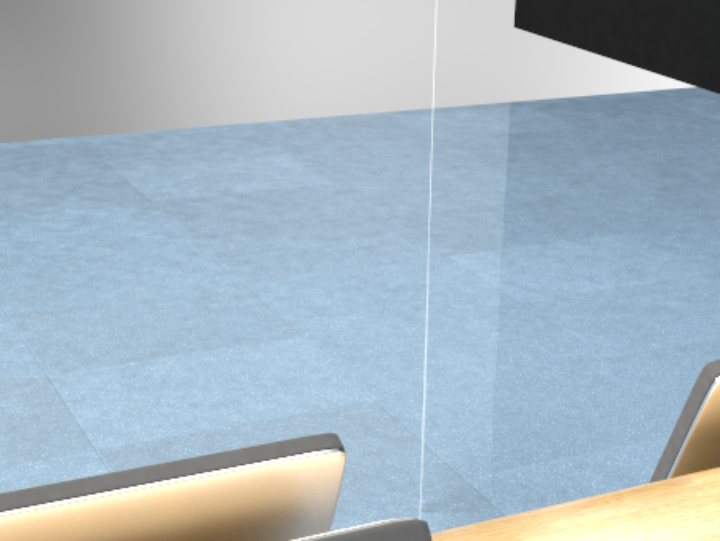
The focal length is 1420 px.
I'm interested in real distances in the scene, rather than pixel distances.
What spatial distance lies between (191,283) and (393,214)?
103 centimetres

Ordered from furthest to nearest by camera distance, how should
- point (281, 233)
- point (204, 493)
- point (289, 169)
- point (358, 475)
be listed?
point (289, 169) → point (281, 233) → point (358, 475) → point (204, 493)

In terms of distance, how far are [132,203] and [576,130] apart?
89.6 inches

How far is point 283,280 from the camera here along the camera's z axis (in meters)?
4.61

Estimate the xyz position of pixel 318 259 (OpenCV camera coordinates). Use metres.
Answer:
(-0.14, -0.04, 4.81)

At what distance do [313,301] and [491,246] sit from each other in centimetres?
83

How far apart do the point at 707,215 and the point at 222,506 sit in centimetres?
422

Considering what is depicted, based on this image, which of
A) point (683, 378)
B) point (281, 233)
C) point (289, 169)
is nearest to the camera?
point (683, 378)

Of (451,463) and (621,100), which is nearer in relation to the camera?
(451,463)

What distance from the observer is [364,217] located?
5273mm

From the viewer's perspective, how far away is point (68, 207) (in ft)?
17.5

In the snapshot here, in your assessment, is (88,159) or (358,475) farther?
(88,159)

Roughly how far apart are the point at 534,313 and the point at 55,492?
3.11m

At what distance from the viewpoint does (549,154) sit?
621 cm

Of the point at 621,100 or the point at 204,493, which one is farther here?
the point at 621,100

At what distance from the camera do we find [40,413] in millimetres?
3625

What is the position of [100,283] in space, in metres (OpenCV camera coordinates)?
(-0.82, 0.04, 4.55)

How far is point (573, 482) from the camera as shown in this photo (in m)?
3.29

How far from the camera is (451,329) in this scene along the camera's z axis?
166 inches

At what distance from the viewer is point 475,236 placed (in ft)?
16.7

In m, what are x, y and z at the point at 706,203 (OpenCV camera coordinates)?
(1.36, -0.27, 5.54)

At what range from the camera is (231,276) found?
182 inches

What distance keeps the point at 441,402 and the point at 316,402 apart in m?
0.33
